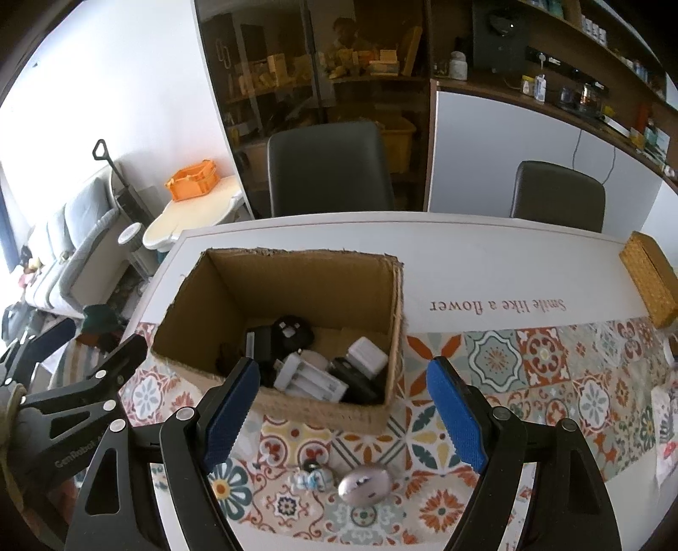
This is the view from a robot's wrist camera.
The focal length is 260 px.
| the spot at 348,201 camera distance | 81.5 centimeters |
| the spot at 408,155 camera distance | 100.9 centimeters |
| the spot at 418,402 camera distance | 30.1 centimeters |
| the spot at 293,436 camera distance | 28.7 centimeters |
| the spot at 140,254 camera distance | 120.3 centimeters |
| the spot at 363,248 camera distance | 48.6 centimeters |
